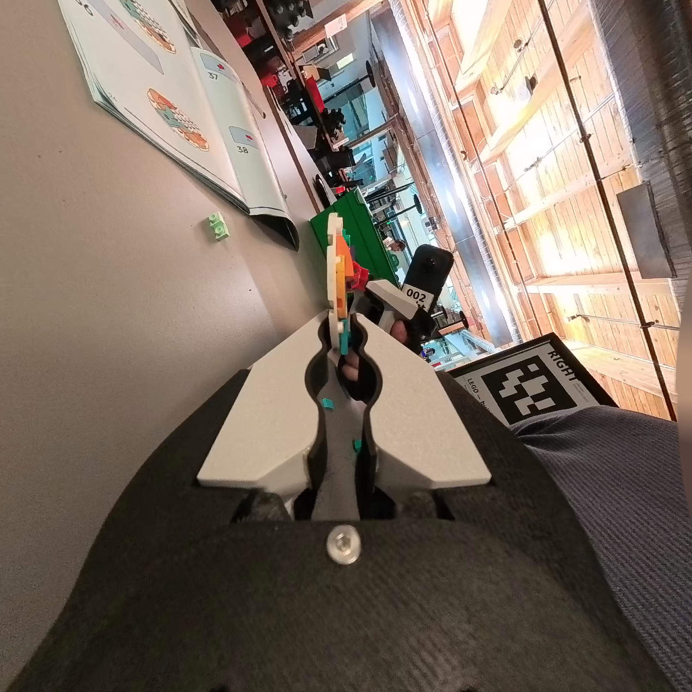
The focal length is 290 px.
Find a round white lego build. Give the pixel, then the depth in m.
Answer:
[331, 263], 0.110 m

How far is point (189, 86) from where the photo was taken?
8.92 inches

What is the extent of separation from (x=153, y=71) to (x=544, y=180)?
18.462 ft

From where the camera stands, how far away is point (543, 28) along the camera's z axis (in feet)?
10.744

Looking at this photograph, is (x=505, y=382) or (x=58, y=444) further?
(x=505, y=382)

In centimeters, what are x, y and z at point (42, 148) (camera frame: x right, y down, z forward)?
(-10.4, -6.8, 10.1)

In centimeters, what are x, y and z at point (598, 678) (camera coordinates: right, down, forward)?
(3.2, 4.3, 3.8)

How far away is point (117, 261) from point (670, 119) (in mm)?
2851

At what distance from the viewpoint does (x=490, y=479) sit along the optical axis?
0.212 ft

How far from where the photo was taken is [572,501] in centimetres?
22.7

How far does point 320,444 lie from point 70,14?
229 mm

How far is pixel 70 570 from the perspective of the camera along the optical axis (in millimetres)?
68

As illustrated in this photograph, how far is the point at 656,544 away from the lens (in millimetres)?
182

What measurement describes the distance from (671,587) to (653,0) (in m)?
2.891

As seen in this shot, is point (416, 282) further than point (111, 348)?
Yes

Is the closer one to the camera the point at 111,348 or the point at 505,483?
the point at 505,483

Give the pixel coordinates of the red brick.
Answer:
[362, 273]

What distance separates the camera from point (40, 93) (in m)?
0.109

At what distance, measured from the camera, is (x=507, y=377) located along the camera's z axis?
0.759m
